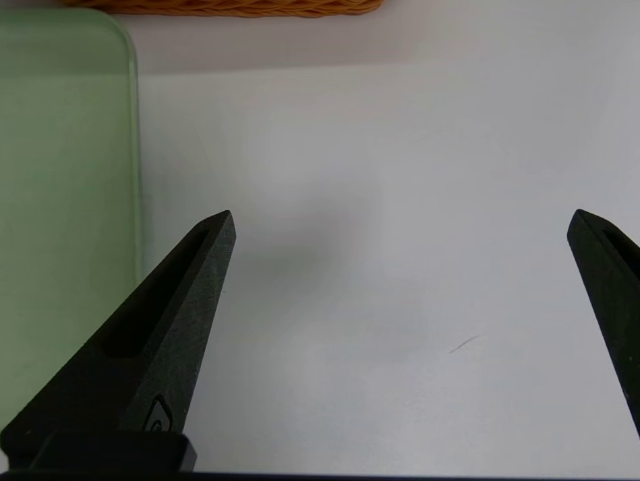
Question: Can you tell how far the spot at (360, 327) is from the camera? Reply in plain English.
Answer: Relative to the camera, the spot at (360, 327) sits at a depth of 28.4cm.

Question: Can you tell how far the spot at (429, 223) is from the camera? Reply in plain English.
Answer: Relative to the camera, the spot at (429, 223) sits at a depth of 29.8cm.

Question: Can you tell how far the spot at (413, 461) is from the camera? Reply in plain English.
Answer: Relative to the camera, the spot at (413, 461) sits at a depth of 26.9cm.

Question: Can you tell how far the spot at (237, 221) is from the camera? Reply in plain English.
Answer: Relative to the camera, the spot at (237, 221) sits at a depth of 29.6cm.

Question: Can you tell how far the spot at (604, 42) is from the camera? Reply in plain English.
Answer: Relative to the camera, the spot at (604, 42) sits at a depth of 32.8cm.

